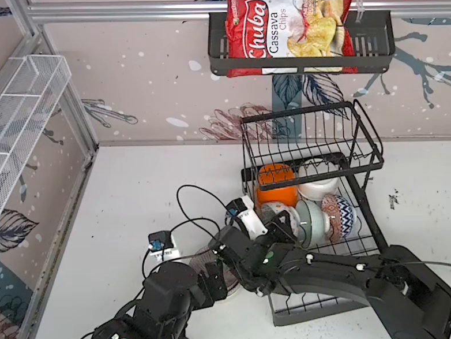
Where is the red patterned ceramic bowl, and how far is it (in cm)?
(340, 214), 93.2 cm
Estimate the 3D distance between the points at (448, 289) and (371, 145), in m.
0.40
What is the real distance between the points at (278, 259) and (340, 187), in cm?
45.0
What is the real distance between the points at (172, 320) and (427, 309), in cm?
34.8
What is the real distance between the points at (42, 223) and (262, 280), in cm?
66.8
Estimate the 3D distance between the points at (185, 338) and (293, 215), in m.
0.34
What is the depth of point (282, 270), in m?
0.67
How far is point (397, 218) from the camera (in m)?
1.07
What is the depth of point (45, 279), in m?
1.02
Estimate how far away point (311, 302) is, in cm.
89.7
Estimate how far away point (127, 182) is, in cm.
115.2
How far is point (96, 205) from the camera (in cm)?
109.4
